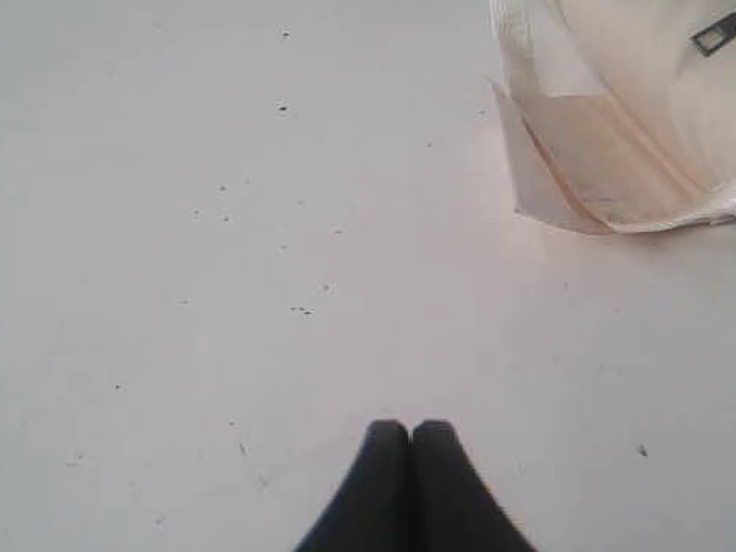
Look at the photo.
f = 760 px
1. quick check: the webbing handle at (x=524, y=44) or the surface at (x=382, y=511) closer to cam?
The surface at (x=382, y=511)
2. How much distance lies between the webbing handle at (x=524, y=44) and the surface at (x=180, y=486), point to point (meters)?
0.318 m
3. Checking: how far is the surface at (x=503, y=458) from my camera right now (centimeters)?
24.8 cm
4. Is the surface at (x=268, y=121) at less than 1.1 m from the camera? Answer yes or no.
Yes
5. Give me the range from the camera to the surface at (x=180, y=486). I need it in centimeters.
26.1 cm
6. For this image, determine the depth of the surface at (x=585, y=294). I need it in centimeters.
29.7 cm
